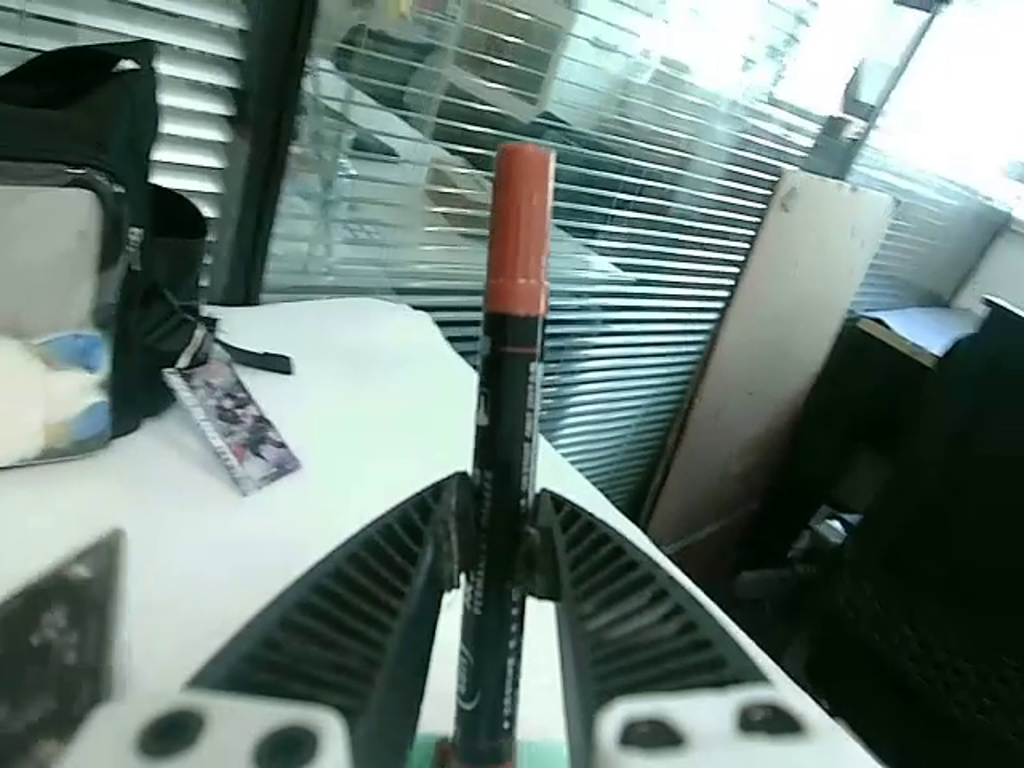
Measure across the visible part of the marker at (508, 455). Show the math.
True size ≈ 1.1 cm
Edges: (474, 453), (536, 458)
Apparent size = √((536 - 474)² + (458 - 453)²) = 62 px
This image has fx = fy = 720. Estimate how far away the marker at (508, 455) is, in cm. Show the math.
Distance = focal length · true size / apparent size = 720 · 1.1 / 62 = 12.8 cm
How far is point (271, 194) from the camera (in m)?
0.597
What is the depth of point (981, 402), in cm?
68.5
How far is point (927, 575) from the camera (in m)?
0.737
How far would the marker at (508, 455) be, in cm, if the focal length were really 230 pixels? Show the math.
Distance = focal length · true size / apparent size = 230 · 1.1 / 62 = 4.1 cm
